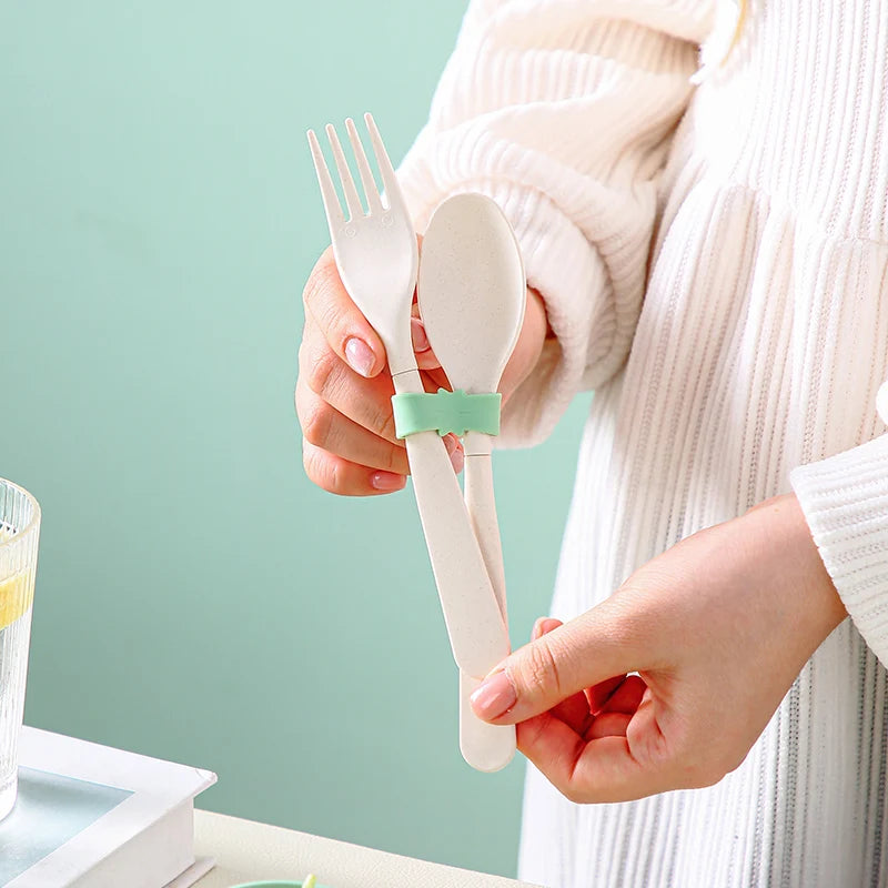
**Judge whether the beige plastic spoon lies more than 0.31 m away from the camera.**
yes

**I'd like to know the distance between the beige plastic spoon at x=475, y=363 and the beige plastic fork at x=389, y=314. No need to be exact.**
0.03 m

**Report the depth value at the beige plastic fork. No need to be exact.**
0.58 m

